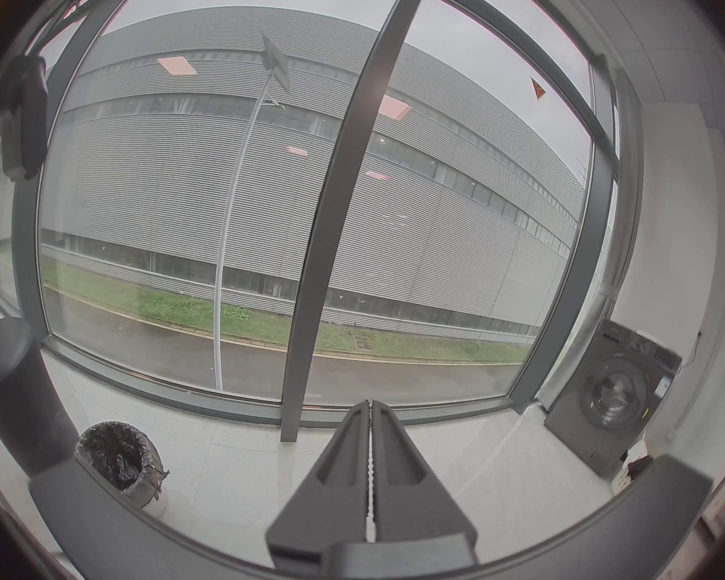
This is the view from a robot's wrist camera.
Comparing the surface at x=184, y=313 with the surface at x=356, y=155, the nearer to the camera is the surface at x=356, y=155.
Comparing the surface at x=185, y=293 with the surface at x=201, y=393, the nearer to the camera is the surface at x=185, y=293.
Comparing the surface at x=313, y=272 with the surface at x=237, y=333, the nearer to the camera is the surface at x=313, y=272.
By my estimate, the surface at x=185, y=302 is 62.5 centimeters from the camera.
From the surface at x=313, y=272 to the surface at x=185, y=293 it is 49.8 centimeters.
The real-world distance between the surface at x=237, y=333 and the surface at x=184, y=313 is approximately 21.4 centimeters.
